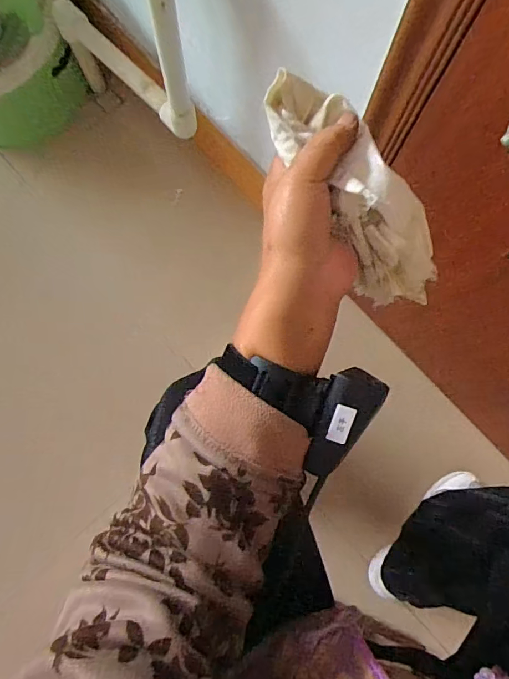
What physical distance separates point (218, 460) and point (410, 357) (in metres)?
0.64

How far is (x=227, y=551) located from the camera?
25.8cm

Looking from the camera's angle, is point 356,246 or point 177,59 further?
point 177,59

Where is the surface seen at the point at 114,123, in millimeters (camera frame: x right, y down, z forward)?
(-305, -471, 954)

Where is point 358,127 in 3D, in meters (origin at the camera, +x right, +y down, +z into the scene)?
(0.066, -0.135, 0.278)

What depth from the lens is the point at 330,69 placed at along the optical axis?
543 mm

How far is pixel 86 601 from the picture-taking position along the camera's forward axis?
24.6 centimetres

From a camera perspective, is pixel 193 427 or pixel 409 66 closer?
pixel 193 427

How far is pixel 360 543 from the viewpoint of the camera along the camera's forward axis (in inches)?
29.79

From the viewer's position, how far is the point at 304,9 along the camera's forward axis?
504 millimetres

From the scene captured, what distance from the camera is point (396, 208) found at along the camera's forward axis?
10.86 inches

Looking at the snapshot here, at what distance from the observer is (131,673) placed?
0.689 feet

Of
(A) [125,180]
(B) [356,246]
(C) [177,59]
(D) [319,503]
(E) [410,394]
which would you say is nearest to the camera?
(B) [356,246]

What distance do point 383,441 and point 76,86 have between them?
3.035ft

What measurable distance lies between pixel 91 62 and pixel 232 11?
18.84 inches

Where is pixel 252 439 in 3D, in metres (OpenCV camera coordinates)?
(-0.001, 0.059, 0.258)

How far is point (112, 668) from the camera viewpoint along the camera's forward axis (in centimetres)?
20.7

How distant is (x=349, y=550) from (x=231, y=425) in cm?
60.1

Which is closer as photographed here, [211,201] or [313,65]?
[313,65]

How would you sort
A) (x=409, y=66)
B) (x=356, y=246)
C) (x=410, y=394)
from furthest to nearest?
(x=410, y=394) > (x=409, y=66) > (x=356, y=246)

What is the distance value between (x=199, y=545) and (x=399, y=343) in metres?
0.65

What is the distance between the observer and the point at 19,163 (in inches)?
35.97

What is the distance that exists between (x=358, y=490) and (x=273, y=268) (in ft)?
2.00
